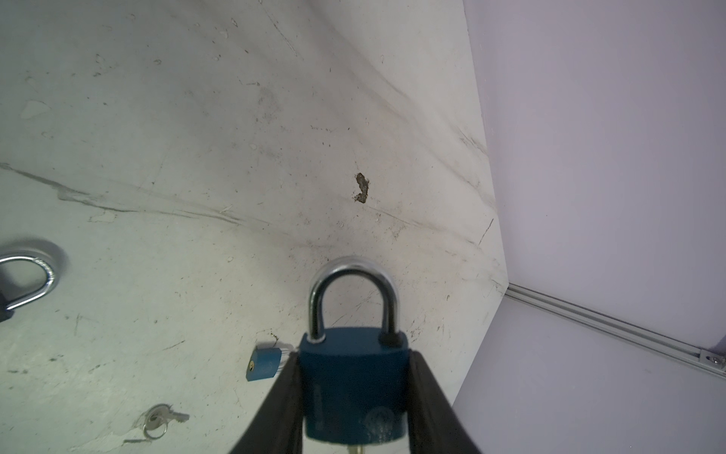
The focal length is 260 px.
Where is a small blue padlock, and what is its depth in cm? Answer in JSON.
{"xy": [354, 361], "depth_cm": 8.3}
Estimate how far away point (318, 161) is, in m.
0.24
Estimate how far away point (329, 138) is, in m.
0.24
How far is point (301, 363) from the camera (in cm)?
8.6
